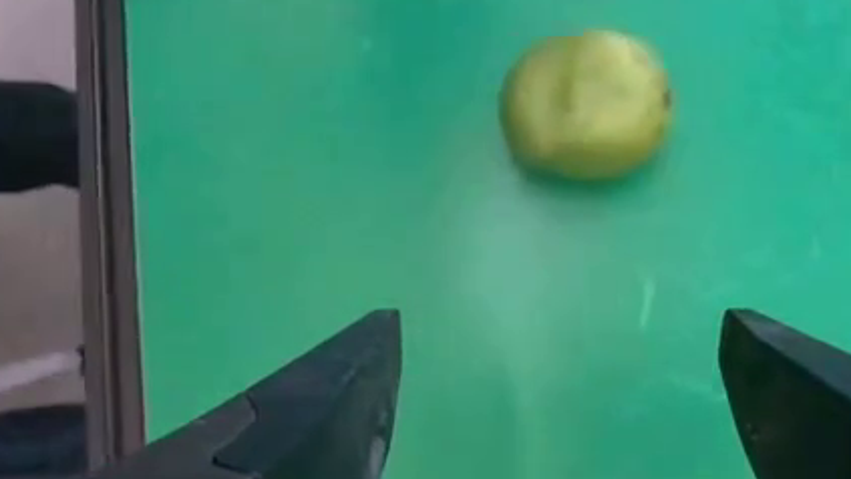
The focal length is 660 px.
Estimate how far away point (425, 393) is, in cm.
21.9
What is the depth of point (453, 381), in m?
0.219
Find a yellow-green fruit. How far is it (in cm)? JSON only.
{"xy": [584, 93], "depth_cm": 19.9}
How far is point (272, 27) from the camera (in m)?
0.254
